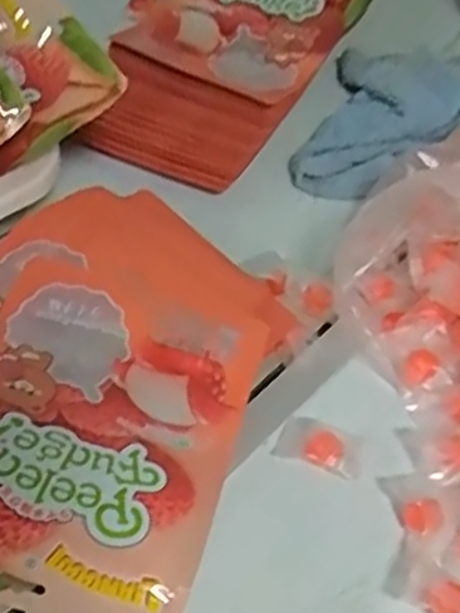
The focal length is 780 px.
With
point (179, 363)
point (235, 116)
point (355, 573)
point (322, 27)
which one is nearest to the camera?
point (355, 573)

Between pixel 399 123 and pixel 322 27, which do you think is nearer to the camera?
pixel 399 123

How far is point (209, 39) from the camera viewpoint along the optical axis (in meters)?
0.69

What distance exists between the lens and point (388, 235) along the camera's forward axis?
1.588 feet

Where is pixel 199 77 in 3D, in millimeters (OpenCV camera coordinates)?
(-26, -183, 656)

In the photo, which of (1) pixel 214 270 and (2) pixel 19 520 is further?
(1) pixel 214 270

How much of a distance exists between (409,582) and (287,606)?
0.209ft

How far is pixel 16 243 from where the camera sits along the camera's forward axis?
1.693ft

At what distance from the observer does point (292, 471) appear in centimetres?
44.6

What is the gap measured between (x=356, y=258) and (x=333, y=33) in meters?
0.30

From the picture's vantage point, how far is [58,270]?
1.610 feet

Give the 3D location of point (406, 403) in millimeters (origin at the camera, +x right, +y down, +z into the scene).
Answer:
(108, 61, 488)

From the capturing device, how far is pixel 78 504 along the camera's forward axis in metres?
0.37

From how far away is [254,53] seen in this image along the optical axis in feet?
2.25

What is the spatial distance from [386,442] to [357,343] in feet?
0.24

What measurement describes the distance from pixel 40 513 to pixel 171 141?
0.33 m

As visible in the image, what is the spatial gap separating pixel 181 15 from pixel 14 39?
21.6 centimetres

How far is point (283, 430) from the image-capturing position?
468 millimetres

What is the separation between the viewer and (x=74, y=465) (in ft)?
1.26

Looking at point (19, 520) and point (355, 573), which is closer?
point (19, 520)

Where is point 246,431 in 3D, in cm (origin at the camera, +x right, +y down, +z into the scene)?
(1.0, 7.5, 46.1)

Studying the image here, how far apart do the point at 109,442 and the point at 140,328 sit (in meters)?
0.09

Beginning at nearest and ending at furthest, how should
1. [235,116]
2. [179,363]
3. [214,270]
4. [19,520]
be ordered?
[19,520], [179,363], [214,270], [235,116]
